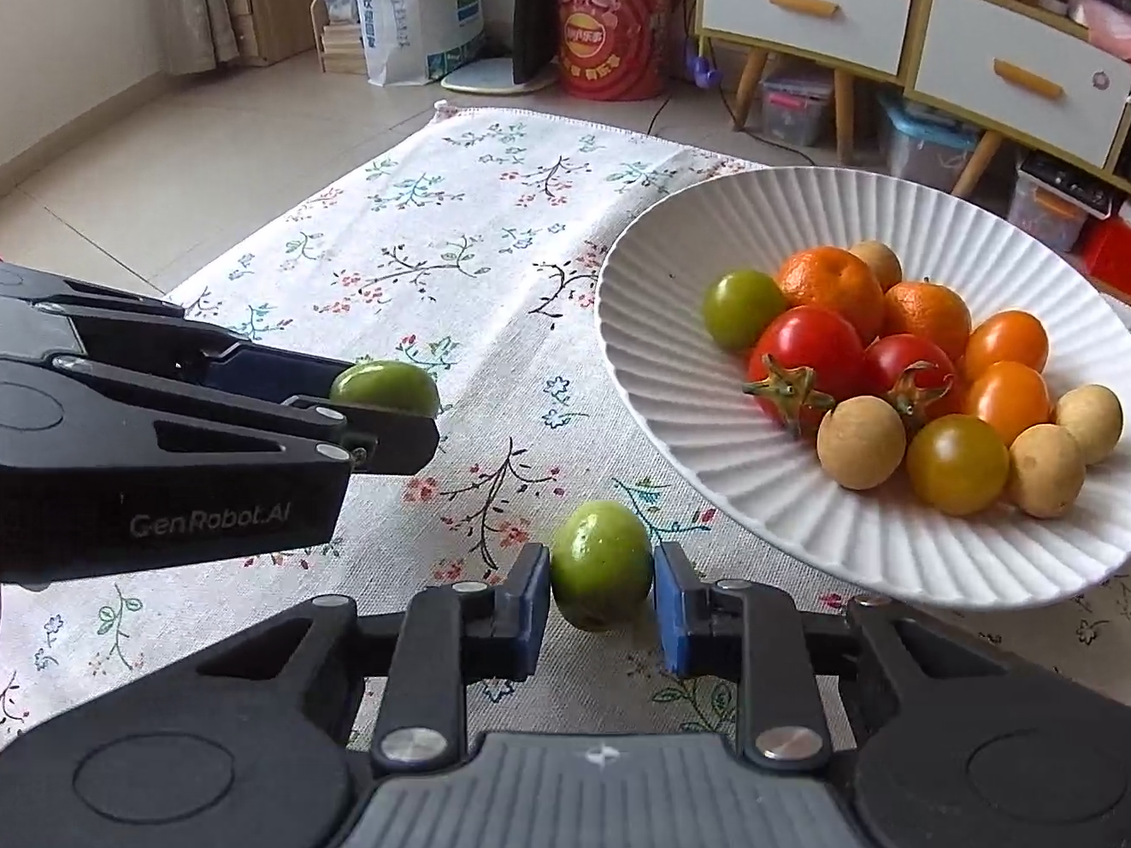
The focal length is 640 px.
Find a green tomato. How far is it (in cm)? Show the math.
Location: (740, 307)
Edge pixels: (711, 336), (771, 277)
Size in pixels = √((771 - 711)² + (336 - 277)²) = 84 px
Physical size ≈ 2.7 cm
Distance from the camera = focal length · physical size / size in pixels = 640 · 2.7 / 84 = 20.6 cm
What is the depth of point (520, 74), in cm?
121.0
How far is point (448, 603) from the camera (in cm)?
8.9
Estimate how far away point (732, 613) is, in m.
0.097
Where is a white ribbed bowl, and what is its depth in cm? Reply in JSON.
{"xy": [649, 307], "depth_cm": 20.5}
